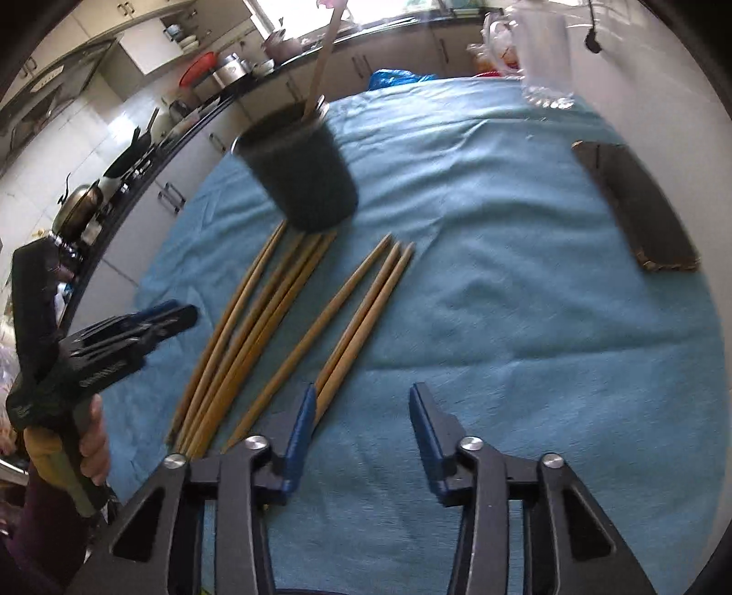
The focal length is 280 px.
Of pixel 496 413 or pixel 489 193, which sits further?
pixel 489 193

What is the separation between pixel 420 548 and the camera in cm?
10.6

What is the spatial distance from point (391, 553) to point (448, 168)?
0.29m

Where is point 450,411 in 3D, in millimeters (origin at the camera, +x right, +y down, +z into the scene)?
(48, 51, 138)

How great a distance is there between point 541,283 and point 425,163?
0.17m

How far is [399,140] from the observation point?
276mm

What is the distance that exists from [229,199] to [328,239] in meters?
0.24

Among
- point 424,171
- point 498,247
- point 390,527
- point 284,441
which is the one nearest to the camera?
point 284,441

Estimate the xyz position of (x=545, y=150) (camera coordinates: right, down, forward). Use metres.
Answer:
(0.184, -0.165, 0.199)

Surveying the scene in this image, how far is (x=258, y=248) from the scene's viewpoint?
26.6 cm

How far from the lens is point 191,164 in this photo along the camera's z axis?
38.48 inches

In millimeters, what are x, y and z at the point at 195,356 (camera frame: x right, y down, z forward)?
(-155, 38, 229)

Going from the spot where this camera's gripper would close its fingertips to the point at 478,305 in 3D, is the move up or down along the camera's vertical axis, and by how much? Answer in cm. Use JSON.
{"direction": "up", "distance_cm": 4.3}

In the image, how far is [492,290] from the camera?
16.1 centimetres

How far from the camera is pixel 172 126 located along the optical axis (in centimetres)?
119.0

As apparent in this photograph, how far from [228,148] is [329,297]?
57.22 inches

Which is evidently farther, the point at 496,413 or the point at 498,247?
the point at 498,247

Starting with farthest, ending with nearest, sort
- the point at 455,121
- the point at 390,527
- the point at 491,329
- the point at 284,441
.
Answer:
the point at 455,121 > the point at 491,329 > the point at 390,527 > the point at 284,441

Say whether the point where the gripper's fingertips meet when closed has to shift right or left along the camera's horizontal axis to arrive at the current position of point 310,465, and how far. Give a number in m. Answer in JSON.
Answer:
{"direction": "left", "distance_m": 0.031}

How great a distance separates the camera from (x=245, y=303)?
232 mm

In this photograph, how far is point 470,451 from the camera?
0.239ft

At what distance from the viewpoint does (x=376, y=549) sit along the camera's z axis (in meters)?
0.11

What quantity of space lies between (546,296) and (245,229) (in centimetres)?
30.1

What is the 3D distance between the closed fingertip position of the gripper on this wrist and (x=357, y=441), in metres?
0.04

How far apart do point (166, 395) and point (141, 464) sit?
0.09 m

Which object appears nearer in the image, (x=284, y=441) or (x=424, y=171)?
(x=284, y=441)

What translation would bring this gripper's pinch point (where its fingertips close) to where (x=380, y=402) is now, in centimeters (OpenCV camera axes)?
(1.0, 1.2, 2.5)
